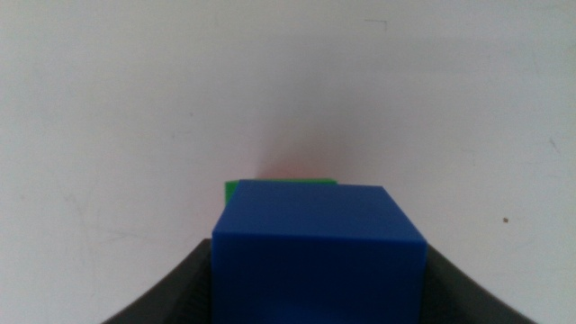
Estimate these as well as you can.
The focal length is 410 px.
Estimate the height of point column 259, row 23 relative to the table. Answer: 0.0 centimeters
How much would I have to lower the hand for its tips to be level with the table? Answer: 15.2 centimeters
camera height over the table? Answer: 27.1 centimeters
